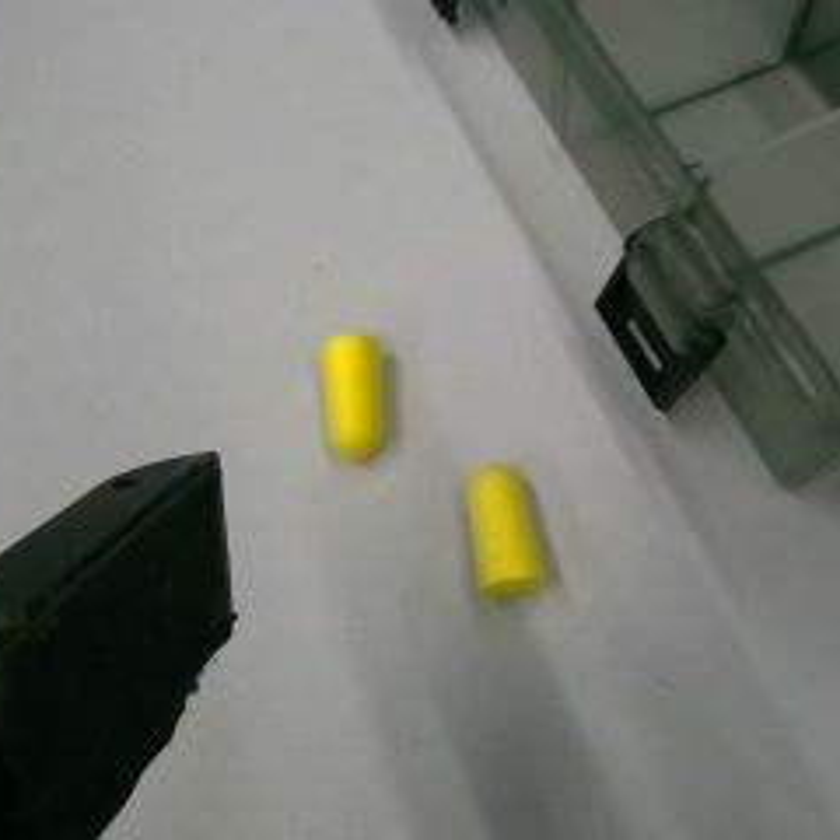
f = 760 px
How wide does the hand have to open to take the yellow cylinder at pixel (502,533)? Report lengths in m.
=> About 0.011 m
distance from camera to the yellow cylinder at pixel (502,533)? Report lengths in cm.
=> About 13.8 cm
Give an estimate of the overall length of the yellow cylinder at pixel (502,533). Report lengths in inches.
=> About 1.0 in
